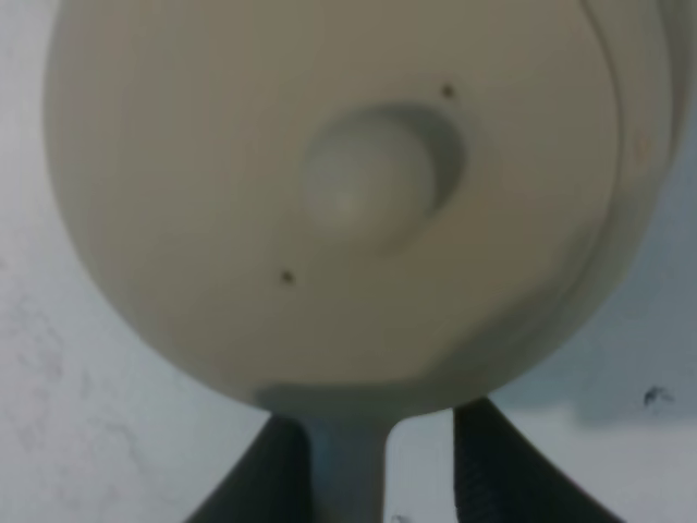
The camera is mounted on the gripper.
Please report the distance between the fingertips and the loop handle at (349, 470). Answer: 2 cm
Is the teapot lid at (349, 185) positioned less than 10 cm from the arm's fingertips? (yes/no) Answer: Yes
